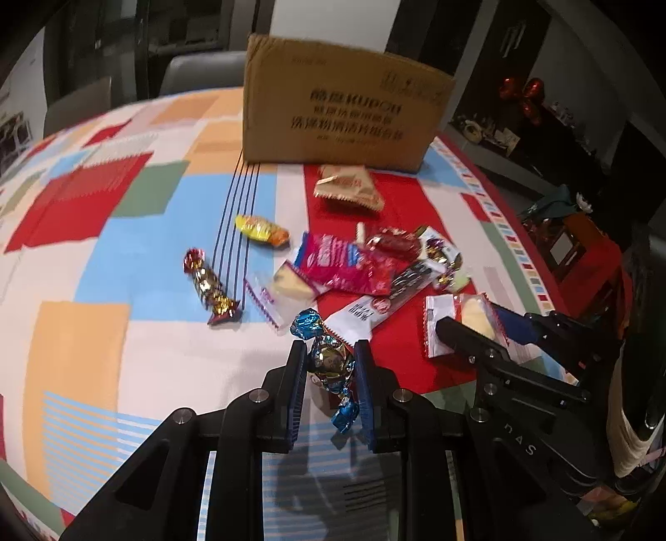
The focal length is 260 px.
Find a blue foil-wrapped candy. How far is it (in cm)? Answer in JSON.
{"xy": [328, 360], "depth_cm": 11.2}
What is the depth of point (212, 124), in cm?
32.9
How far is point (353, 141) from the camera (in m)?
0.266
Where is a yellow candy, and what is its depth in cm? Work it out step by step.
Pixel: (261, 229)
Edge pixels: (234, 221), (290, 240)
Size in the image = √((290 - 234)² + (240 - 221)²) = 59 px
Real size ≈ 4.7 cm
Distance = focal length · real size / size in the image = 260 · 4.7 / 59 = 20.7 cm
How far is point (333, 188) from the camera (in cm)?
21.9
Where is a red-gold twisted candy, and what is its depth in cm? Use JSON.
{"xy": [207, 287], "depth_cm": 15.4}
